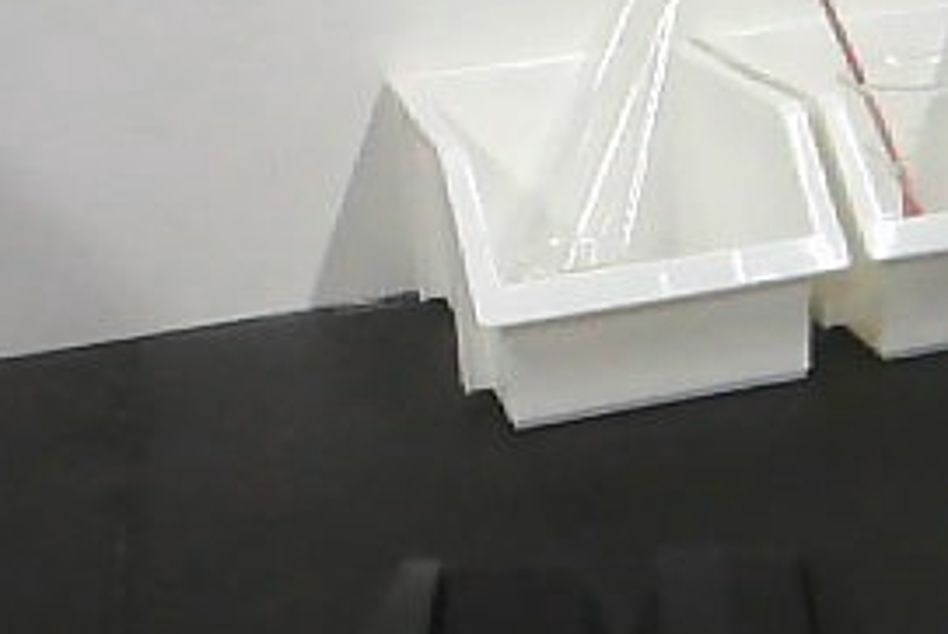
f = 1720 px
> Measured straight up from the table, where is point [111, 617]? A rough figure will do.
Roughly 0 mm.
